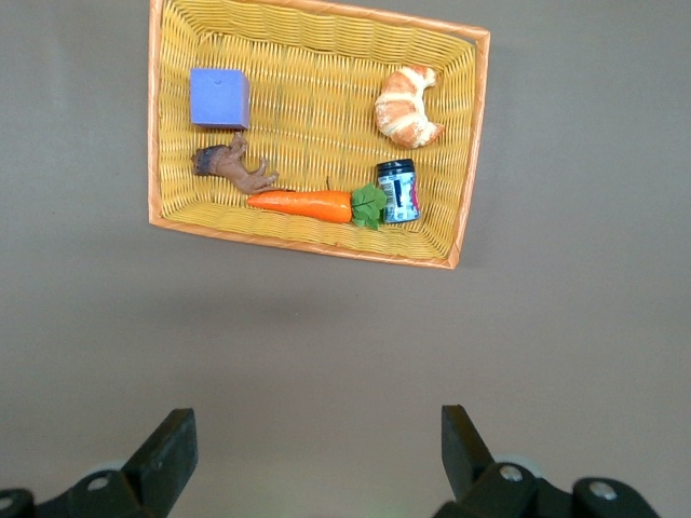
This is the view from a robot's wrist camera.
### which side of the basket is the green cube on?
The cube is blue, not green, and it's on the left side of the basket.

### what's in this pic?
A yellow woven basket on a grey surface holds several small items, including a toy-like carrot and a croissant, with two black gripper fingers at the bottom of the frame.

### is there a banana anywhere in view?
No, there's no banana in view.

### Estimate how far from the lens the yellow tray at <464, 140> is. Answer in cm. Round it. Answer in a sentence.
Relative to the camera, the yellow tray at <464, 140> sits at a depth of 52 cm.

